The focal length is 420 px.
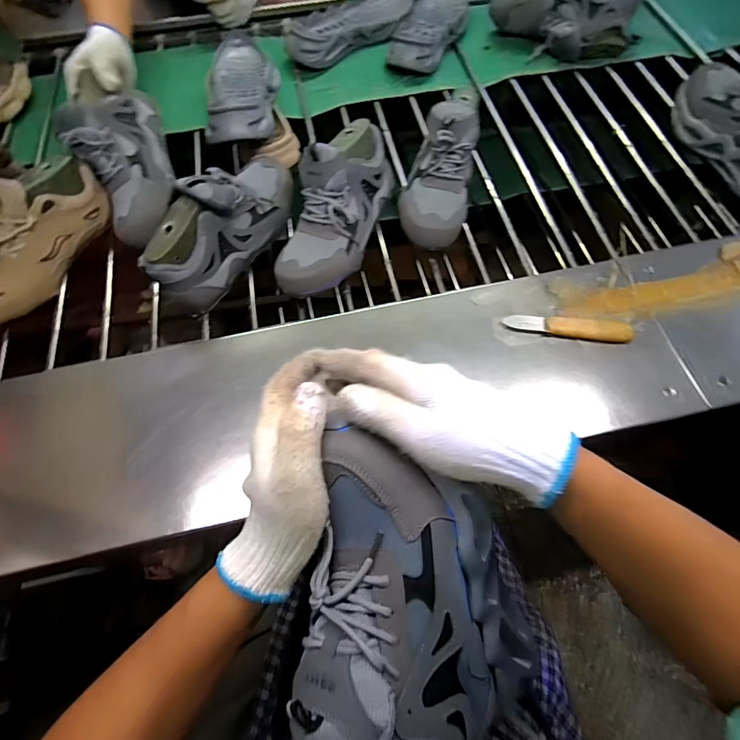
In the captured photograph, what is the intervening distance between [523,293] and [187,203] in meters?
0.462

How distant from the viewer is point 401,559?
0.282m

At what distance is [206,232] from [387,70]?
59.1 cm

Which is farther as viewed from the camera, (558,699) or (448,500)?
(558,699)

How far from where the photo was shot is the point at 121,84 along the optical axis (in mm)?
666

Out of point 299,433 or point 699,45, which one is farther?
point 699,45

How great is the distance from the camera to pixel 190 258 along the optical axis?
21.59 inches

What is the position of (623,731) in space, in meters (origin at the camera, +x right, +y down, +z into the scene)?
(0.568, 0.810, 0.935)

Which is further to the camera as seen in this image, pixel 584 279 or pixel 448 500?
pixel 584 279

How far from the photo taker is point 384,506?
279 mm

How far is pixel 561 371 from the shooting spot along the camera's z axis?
1.725 feet

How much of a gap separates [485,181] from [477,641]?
27.08 inches

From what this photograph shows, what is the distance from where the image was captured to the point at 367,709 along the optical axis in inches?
9.71

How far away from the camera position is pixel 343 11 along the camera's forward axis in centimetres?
89.5

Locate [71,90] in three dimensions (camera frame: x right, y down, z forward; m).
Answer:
(-0.470, -0.440, 0.659)

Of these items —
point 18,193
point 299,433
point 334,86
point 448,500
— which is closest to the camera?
point 299,433

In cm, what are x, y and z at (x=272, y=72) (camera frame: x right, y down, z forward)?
(-17.7, -53.7, 75.4)

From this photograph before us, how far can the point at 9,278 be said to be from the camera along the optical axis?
0.571m

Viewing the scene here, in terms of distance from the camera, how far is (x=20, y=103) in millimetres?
811

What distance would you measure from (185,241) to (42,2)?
0.875 metres

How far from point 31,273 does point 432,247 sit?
22.62 inches

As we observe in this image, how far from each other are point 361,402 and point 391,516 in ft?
0.260

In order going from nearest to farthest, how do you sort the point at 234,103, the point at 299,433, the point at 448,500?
the point at 299,433, the point at 448,500, the point at 234,103
